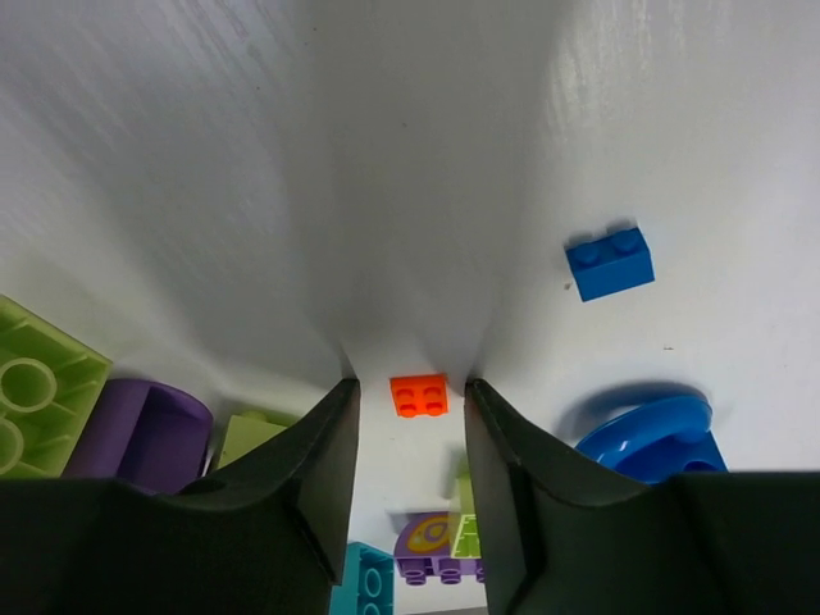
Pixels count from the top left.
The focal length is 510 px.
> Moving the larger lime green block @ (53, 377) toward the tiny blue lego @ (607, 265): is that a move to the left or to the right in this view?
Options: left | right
right
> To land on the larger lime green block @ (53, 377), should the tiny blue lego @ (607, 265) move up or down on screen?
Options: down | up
down
